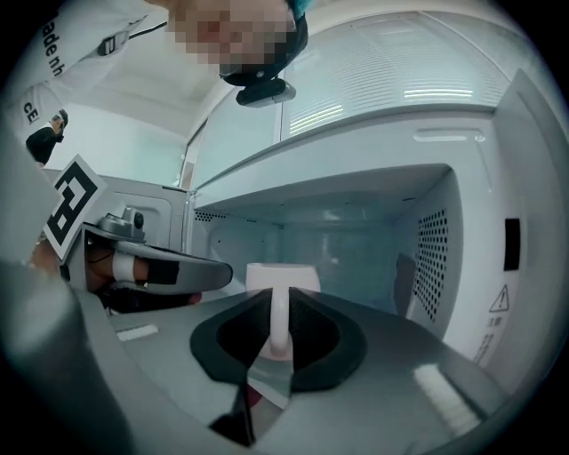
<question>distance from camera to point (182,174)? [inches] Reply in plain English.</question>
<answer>Along the camera's viewing axis, point (182,174) is 84.2in out.</answer>
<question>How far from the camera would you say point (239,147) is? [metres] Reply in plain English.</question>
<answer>In this image, the depth of point (239,147) is roughly 0.755m.</answer>
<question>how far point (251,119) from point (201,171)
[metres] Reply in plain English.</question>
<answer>Point (251,119) and point (201,171) sit about 0.797m from each other.</answer>
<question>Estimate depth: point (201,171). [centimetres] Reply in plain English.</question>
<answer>Seen from the camera, point (201,171) lies at a depth of 118.4cm.</answer>
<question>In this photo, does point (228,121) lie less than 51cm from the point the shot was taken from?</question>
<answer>no</answer>
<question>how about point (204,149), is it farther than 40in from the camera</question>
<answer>yes</answer>
